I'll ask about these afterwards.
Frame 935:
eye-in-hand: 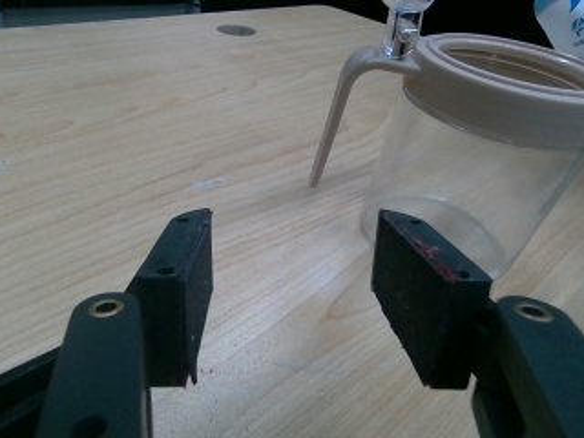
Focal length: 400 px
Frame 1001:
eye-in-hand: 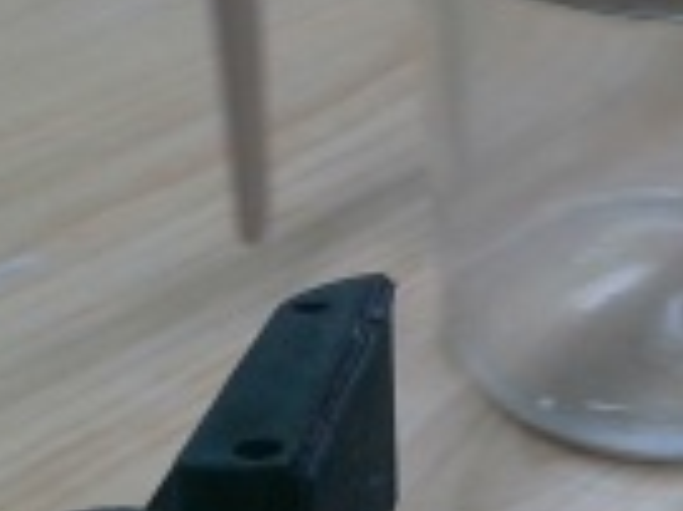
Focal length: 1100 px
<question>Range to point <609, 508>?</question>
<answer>16.1 centimeters</answer>
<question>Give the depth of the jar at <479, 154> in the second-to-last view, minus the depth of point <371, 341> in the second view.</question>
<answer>6.6 centimeters</answer>
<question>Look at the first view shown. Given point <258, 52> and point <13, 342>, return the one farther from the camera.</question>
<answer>point <258, 52></answer>
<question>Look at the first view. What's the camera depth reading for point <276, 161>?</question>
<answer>26.0 centimeters</answer>
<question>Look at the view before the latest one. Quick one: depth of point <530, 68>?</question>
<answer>18.6 centimeters</answer>
